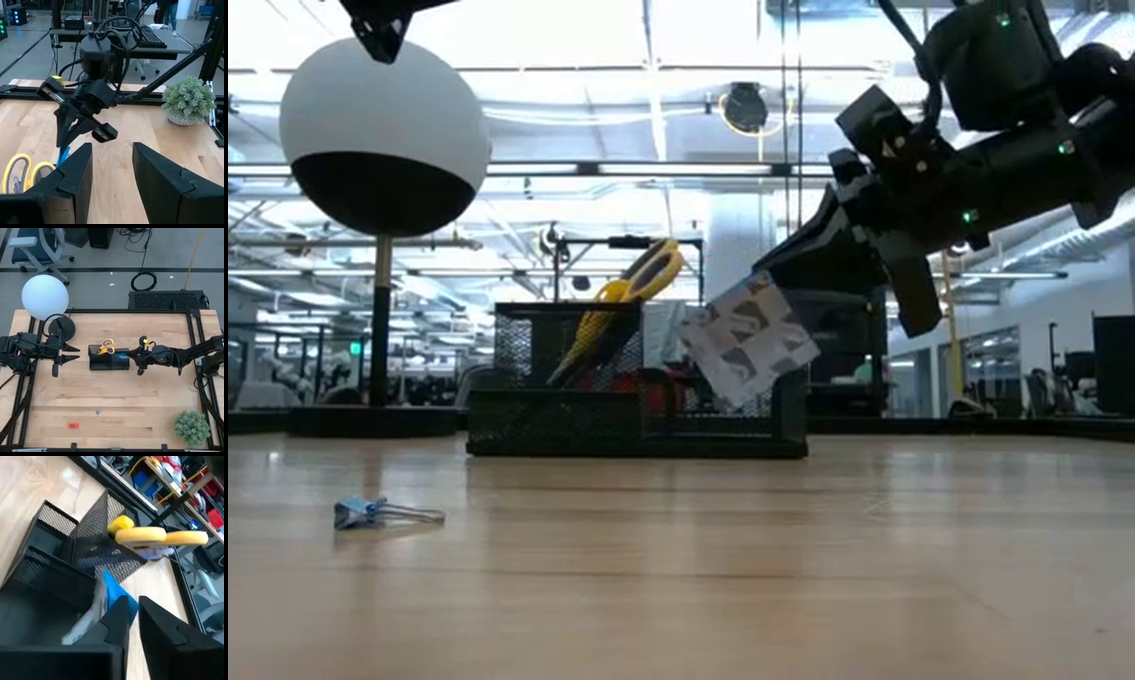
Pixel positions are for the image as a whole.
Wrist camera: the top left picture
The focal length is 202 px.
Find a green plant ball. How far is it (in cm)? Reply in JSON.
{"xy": [189, 100], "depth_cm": 55.4}
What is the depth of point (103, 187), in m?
0.437
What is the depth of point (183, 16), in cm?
572.5
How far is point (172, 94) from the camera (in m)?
0.584
